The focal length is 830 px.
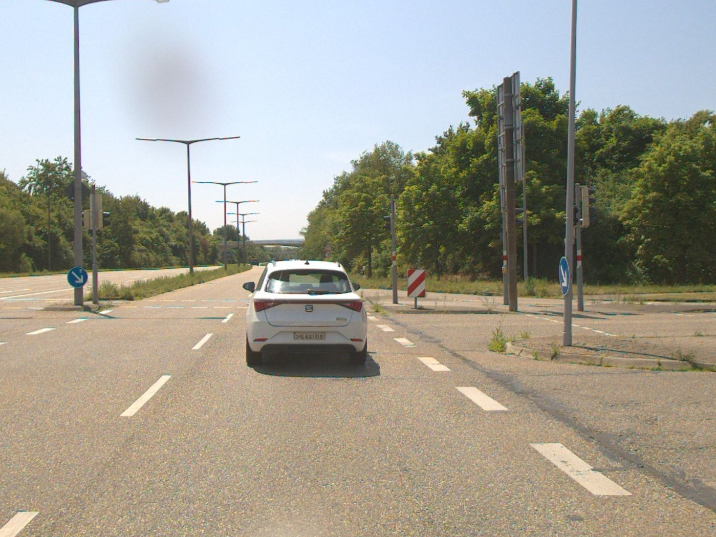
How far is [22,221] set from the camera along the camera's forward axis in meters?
76.3

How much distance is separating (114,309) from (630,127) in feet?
125

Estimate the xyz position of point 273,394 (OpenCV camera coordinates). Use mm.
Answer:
(-933, 1330, 9119)

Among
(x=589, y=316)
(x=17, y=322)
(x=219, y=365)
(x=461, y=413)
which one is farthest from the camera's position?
(x=589, y=316)

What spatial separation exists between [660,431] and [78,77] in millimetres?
21474

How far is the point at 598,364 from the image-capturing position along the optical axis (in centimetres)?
1181

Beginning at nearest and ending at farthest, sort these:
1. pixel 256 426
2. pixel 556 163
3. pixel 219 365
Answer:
1. pixel 256 426
2. pixel 219 365
3. pixel 556 163

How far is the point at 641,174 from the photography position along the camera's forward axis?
41869mm

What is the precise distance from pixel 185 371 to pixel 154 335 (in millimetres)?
5175

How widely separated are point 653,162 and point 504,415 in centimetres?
3628

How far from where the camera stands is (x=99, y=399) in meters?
8.72

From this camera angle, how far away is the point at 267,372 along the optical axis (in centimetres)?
1086

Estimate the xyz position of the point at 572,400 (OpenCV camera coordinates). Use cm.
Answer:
(228, 134, 897)

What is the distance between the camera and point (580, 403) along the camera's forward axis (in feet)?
28.7

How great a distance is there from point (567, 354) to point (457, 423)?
17.4 ft

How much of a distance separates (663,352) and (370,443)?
7107 mm

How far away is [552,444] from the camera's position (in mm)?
6858

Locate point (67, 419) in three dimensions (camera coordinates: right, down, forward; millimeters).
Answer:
(-2737, 1355, 7690)

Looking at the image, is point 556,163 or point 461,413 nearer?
point 461,413

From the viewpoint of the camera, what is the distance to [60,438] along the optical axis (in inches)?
273

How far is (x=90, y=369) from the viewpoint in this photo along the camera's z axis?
36.5 ft

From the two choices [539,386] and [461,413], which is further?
[539,386]

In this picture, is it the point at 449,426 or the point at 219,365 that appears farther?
the point at 219,365
